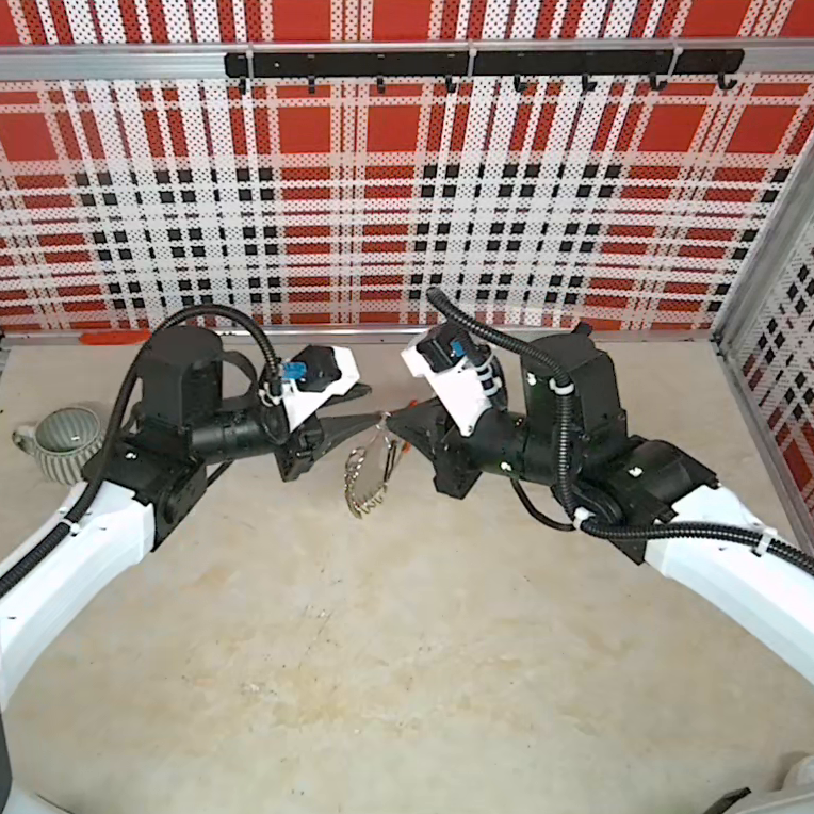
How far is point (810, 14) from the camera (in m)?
0.898
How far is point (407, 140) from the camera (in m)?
1.037
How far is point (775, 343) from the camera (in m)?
1.170
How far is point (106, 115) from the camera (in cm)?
100.4
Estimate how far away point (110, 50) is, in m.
0.930
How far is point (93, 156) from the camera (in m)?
1.046
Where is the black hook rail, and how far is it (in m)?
(379, 68), 0.910 m
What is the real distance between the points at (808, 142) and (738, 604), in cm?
78.8
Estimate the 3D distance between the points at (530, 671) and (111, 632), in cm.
49.3
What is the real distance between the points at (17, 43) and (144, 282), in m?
0.396
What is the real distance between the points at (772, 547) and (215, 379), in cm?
41.8
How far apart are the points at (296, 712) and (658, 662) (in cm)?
41.5
